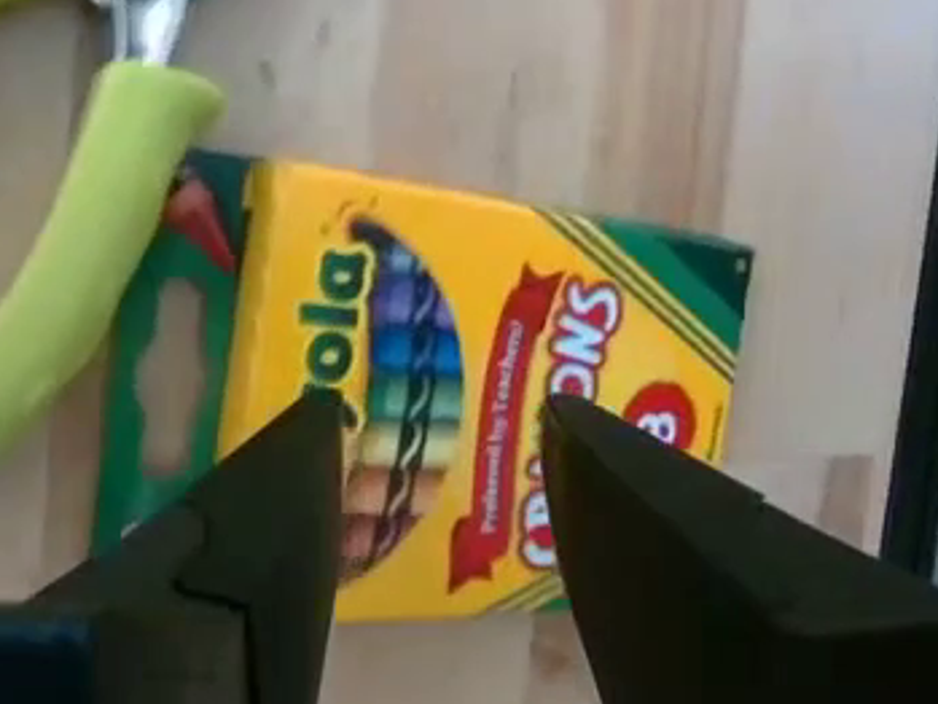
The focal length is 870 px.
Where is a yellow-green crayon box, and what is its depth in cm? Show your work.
Location: (455, 304)
Edges: (377, 618), (455, 192)
Apparent span = sqrt((455 - 377)^2 + (618 - 192)^2) = 433 px
Real span: about 6.5 cm
Depth = focal length * real span / apparent span = 870 * 6.5 / 433 = 13.1 cm
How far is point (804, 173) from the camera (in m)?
0.171
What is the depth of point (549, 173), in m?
0.149
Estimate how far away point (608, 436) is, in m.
0.091
